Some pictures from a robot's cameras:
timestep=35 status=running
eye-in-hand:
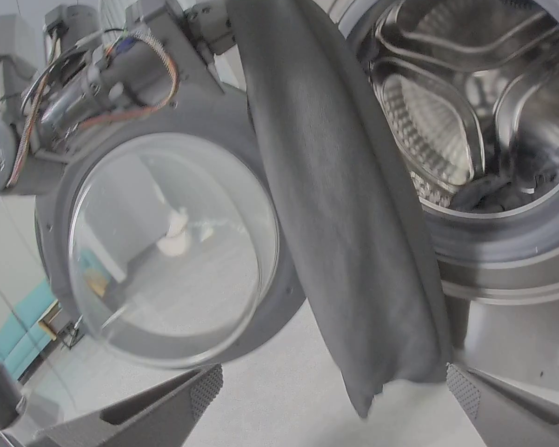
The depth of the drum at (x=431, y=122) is 17.6 inches.
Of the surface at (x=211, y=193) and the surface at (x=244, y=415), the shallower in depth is the surface at (x=211, y=193).
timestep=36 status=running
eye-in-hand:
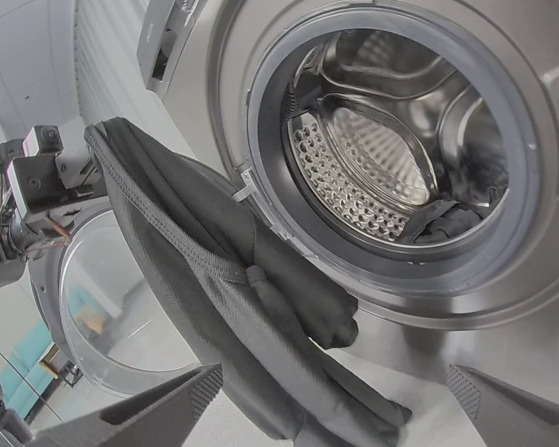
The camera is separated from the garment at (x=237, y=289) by 6.2 inches.
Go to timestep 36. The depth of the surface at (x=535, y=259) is 5.4 inches.
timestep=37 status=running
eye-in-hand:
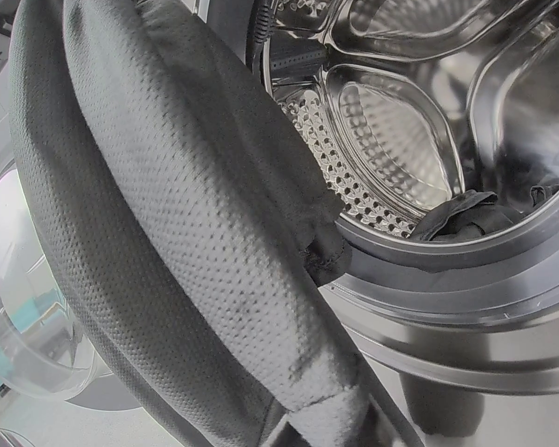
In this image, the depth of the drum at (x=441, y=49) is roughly 9.7 inches.
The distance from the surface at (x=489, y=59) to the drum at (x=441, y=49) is 2.7 inches.
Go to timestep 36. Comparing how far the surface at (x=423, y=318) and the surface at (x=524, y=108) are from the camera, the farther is the surface at (x=423, y=318).
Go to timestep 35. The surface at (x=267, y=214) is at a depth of 13.7 inches.
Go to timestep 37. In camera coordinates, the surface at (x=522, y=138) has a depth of 9.1 inches.
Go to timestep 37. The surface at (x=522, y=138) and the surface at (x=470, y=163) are 3.5 inches apart.
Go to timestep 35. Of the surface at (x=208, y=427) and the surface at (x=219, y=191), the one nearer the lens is the surface at (x=219, y=191).
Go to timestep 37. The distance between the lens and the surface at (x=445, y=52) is 9.6 inches.
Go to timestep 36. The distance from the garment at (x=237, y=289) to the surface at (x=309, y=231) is 8.9 inches.
